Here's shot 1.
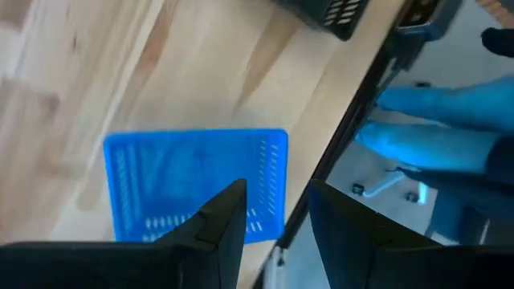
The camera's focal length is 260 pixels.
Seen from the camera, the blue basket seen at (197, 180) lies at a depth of 11.2 in.
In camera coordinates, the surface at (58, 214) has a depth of 10.6 in.
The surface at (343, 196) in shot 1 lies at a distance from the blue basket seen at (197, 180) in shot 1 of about 8.6 in.
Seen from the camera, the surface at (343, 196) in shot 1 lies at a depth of 3.5 in.
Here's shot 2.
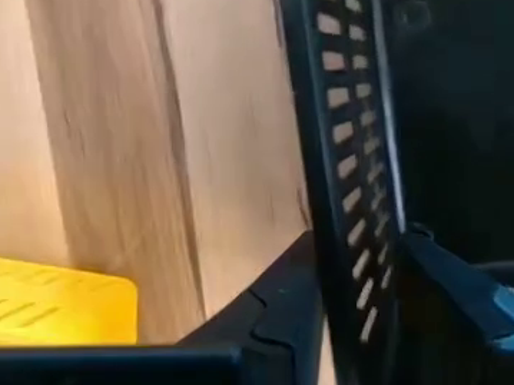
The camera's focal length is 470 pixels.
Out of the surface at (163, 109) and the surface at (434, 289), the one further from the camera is the surface at (163, 109).
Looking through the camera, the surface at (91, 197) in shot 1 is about 10.7 in away.
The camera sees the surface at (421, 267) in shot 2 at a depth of 3.3 in.
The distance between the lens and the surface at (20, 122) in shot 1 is 9.4 in.
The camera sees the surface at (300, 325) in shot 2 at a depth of 2.5 in.
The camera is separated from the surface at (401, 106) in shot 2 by 5.0 in.
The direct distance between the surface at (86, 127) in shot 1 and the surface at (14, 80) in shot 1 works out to 2.6 in.
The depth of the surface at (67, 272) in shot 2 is 6.4 in.
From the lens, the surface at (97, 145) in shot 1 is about 10.3 in away.
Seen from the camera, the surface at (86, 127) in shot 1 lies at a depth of 10.1 in.
